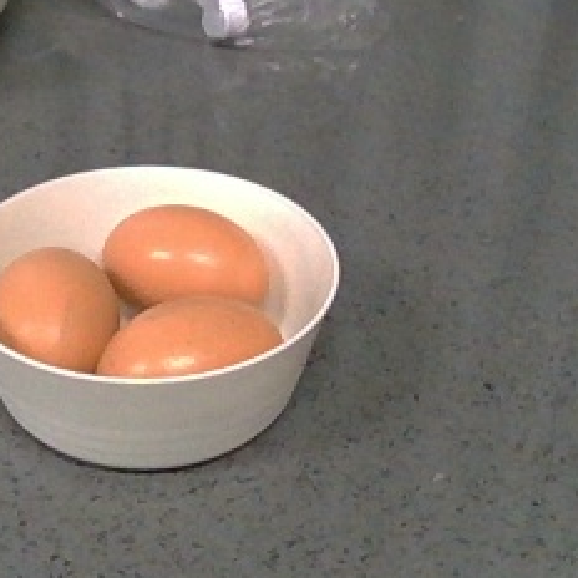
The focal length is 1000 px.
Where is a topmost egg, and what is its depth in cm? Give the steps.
Pixel: (180, 255)
Opposite edges: (103, 257), (265, 254)
Span in pixels = √((265 - 103)² + (257 - 254)²) = 162 px
Physical span ≈ 5.5 cm
Distance = focal length · physical span / span in pixels = 1000 · 5.5 / 162 = 34.0 cm
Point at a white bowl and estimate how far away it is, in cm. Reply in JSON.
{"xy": [153, 414], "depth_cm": 27.0}
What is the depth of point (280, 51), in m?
0.593
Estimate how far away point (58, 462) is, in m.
0.297
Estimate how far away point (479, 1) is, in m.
0.681
